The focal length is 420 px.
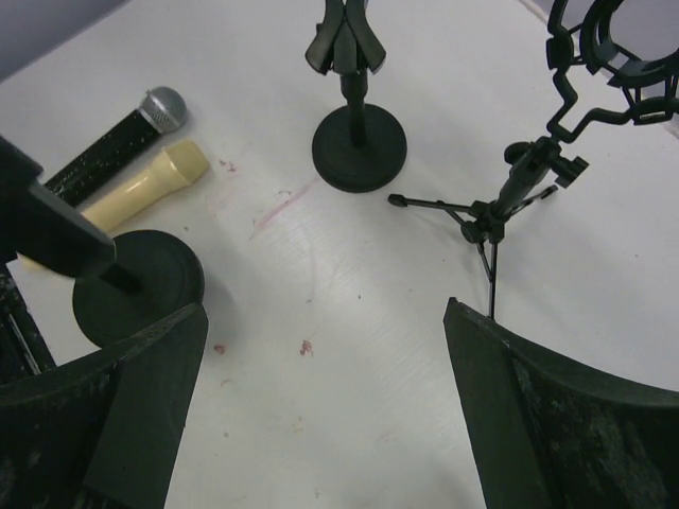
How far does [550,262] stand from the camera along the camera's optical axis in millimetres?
439

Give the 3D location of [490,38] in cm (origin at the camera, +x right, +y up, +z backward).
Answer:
(18.5, 27.3, -51.6)

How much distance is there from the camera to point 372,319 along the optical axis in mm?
439

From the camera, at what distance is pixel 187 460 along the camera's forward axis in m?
0.418

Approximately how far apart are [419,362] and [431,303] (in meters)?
0.061

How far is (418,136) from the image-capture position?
0.489m

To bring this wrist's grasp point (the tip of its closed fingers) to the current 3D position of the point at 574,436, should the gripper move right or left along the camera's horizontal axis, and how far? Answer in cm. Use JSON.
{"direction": "right", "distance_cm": 4.4}

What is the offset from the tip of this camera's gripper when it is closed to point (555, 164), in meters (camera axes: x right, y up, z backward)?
(0.140, 0.077, -0.111)

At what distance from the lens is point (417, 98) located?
50.2 centimetres

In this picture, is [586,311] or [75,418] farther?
[586,311]

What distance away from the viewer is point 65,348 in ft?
1.501

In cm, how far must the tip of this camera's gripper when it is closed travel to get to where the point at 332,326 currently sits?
29.7

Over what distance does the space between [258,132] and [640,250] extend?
44.8cm

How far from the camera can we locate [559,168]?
0.259 m

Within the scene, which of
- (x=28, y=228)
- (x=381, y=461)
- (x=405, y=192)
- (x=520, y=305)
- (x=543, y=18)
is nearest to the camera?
(x=28, y=228)

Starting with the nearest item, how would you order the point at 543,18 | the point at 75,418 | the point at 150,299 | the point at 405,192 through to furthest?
the point at 75,418
the point at 150,299
the point at 405,192
the point at 543,18

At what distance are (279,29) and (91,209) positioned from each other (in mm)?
327

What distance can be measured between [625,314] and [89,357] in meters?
0.476

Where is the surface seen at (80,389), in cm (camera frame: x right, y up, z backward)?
(-4.9, -2.5, -7.7)

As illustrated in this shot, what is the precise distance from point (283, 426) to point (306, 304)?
12.5 centimetres

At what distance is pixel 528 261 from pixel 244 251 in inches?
12.21

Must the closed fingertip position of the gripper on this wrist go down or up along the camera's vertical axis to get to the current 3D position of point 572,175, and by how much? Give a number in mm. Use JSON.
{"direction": "up", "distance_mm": 70}

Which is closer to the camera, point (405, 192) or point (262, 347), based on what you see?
point (262, 347)

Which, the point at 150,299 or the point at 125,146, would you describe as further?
the point at 125,146

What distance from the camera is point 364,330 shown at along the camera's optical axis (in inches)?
17.21

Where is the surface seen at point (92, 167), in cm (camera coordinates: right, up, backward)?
(-29.0, 10.4, -47.9)

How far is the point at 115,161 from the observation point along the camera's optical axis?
0.486 m
